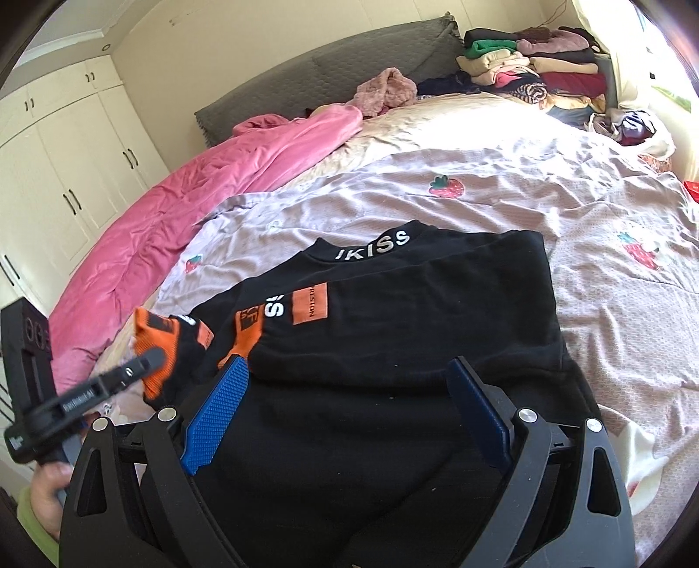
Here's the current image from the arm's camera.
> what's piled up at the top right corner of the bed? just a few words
a stack of folded clothes
> Of the two, the spot at (181, 163) and the black sweater at (437, 306), which one is farther back?
The spot at (181, 163)
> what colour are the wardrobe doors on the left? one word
white
> Quick one: depth of the grey headboard cushion at (332, 74)?
145.8 cm
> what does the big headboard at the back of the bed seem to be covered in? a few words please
grey quilted fabric
> camera to the lilac strawberry sheet at (524, 210) distance pls
27.2 cm
